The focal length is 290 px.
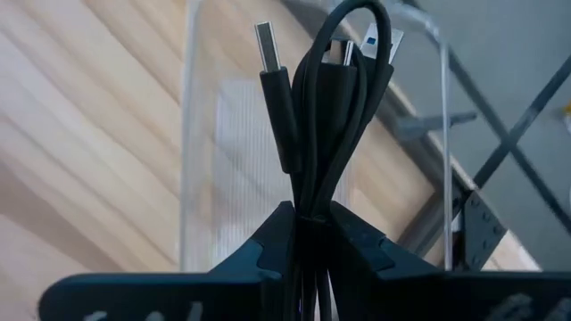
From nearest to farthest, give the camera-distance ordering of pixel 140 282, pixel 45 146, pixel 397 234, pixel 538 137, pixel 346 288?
1. pixel 140 282
2. pixel 346 288
3. pixel 45 146
4. pixel 397 234
5. pixel 538 137

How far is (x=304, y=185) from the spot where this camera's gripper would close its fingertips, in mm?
20

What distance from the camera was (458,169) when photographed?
0.291 metres

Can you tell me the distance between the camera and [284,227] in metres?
0.080

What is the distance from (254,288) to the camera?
35 millimetres

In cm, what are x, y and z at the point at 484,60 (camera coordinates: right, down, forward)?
(105.2, -53.3, 149.9)

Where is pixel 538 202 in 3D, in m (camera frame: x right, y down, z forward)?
(1.406, 0.222, 1.583)

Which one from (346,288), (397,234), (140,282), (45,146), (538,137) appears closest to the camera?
(140,282)

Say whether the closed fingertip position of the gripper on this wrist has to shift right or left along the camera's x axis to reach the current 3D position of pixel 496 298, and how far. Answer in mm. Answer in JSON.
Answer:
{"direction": "right", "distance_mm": 16}

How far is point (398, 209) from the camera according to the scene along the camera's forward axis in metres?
0.290

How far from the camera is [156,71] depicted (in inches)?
9.09

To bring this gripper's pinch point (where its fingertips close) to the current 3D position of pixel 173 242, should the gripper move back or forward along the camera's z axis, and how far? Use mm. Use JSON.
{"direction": "forward", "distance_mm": 120}

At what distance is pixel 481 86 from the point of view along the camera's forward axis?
58.40 inches

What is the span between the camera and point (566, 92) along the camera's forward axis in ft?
5.500

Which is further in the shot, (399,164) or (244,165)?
(399,164)

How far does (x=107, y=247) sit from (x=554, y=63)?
231.0 cm

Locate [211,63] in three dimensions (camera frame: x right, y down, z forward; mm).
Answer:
(-60, -83, 243)

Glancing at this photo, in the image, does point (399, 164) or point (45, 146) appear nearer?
point (45, 146)

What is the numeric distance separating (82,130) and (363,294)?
230mm

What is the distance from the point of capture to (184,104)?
236mm

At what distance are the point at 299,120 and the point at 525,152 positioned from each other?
1977mm

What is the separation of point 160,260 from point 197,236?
1.30 inches

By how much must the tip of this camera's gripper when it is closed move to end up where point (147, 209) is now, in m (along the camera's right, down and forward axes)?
(-0.116, 0.018, 0.116)

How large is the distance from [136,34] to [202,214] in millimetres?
152

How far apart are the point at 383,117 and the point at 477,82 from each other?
154.1 cm

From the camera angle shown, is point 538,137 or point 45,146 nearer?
point 45,146

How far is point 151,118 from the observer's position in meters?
0.228
